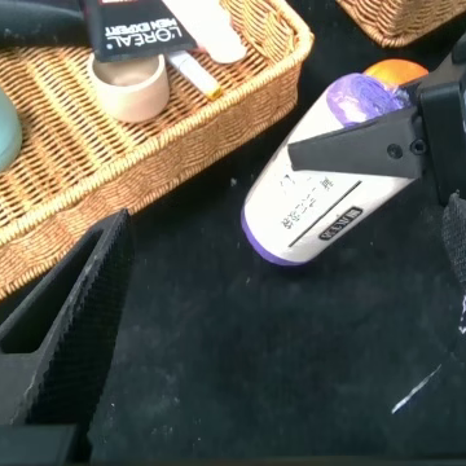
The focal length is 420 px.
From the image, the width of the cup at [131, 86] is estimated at 53 millimeters.
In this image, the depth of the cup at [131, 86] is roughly 294 millimeters.
